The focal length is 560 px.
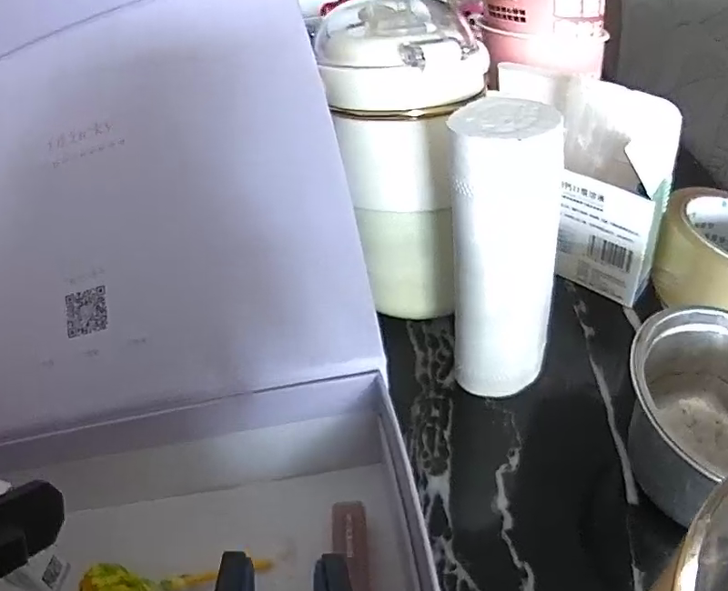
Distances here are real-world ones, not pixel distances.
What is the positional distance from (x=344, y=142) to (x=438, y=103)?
0.147ft

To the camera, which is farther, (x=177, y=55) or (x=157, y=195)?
(x=177, y=55)

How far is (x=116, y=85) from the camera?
0.241 meters

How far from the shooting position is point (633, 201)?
10.62 inches

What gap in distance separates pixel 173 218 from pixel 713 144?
52.7 cm

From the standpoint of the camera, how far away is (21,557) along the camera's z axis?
10.4cm

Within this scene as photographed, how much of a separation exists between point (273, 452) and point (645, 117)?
0.256 metres

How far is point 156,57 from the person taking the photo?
0.245 metres

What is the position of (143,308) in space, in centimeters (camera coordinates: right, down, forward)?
(-8.5, 0.3, 20.6)

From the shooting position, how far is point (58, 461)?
0.202m

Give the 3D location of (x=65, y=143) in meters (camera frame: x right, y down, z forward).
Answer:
(-0.135, -0.079, 0.232)

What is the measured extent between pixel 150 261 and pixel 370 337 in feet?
0.300

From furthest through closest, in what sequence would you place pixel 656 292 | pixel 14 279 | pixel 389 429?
pixel 656 292
pixel 14 279
pixel 389 429

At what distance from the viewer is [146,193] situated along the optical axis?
0.221m

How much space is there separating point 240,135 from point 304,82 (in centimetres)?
3.8

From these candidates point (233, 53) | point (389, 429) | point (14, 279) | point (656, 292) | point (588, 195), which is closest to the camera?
point (389, 429)

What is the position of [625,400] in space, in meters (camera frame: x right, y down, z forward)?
(0.131, 0.045, 0.255)

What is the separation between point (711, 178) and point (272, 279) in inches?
17.36

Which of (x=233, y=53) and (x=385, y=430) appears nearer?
(x=385, y=430)

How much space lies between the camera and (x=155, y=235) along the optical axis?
21.5 centimetres

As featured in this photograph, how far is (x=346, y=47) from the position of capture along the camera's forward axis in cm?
23.5

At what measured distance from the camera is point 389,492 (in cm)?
21.3
